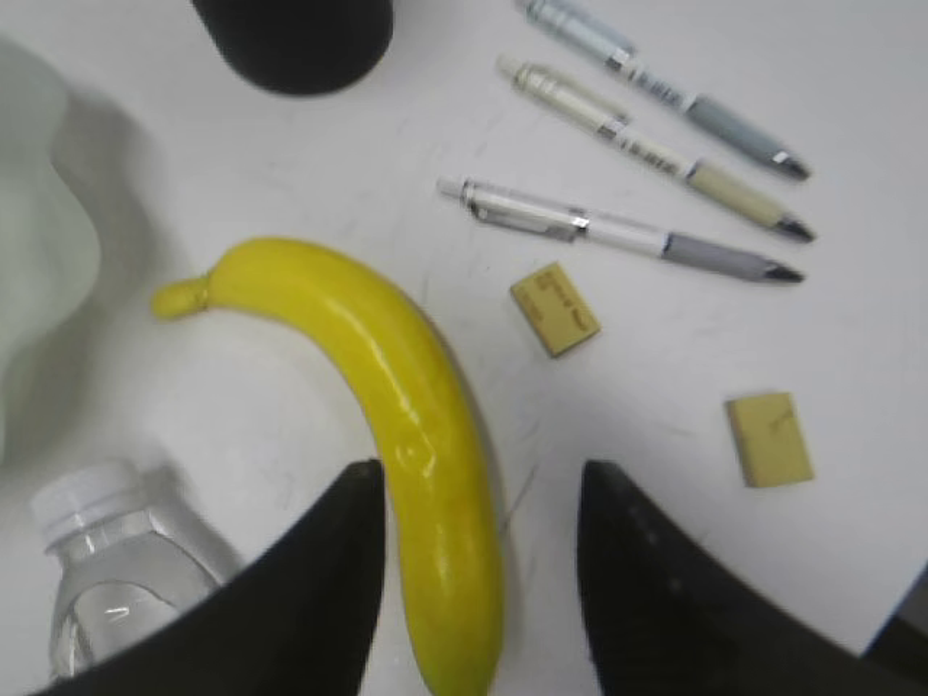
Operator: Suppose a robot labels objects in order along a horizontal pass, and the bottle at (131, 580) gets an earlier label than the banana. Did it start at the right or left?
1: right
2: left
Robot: 2
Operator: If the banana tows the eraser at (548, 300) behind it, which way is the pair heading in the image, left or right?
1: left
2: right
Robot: 1
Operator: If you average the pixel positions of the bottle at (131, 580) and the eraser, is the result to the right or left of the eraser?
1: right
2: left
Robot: 2
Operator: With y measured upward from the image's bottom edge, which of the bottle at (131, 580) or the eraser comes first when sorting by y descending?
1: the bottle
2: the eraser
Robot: 2
